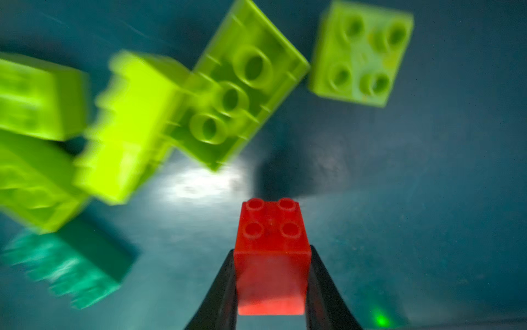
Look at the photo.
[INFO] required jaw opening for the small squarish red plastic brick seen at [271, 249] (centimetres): 3.1
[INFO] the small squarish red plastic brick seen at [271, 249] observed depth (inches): 2.9
